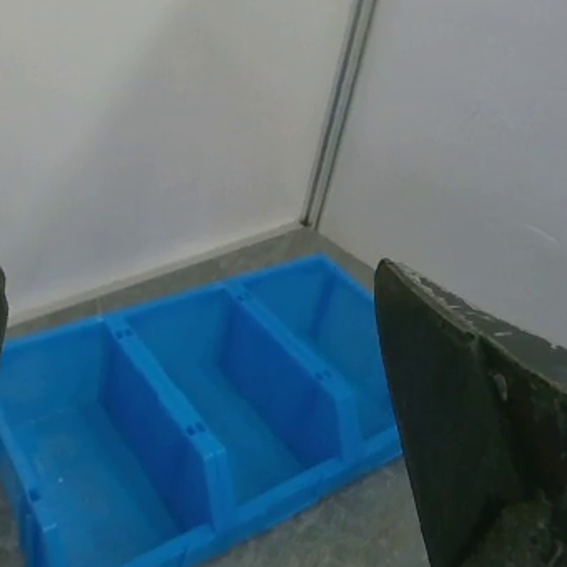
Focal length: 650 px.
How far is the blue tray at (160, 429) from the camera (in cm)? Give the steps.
Actual span ≈ 24.9 cm
Opposite edges: (155, 302), (225, 550)
Span in the image = √((225 − 155)² + (550 − 302)²) = 258 px
Depth = focal length × actual span ÷ span in the image = 650 × 24.9 ÷ 258 = 62.7 cm
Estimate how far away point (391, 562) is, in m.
0.598
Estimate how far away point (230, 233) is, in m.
1.059
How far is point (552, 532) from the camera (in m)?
0.076
